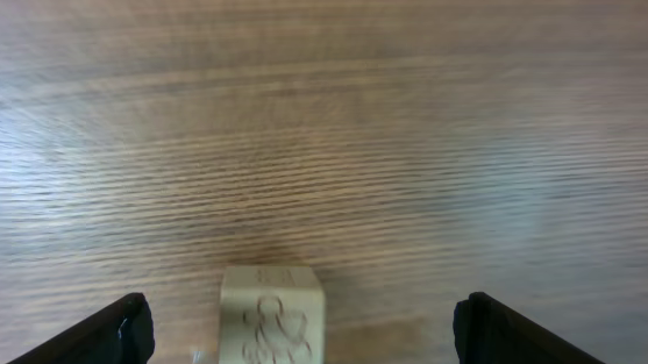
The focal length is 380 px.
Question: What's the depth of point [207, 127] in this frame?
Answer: Approx. 14 cm.

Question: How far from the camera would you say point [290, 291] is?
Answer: Approx. 11 cm.

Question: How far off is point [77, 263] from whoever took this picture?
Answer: Approx. 13 cm.

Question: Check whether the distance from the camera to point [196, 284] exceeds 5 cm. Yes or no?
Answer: Yes.

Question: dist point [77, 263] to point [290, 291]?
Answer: Approx. 8 cm.

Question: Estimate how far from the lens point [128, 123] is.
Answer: Approx. 13 cm.

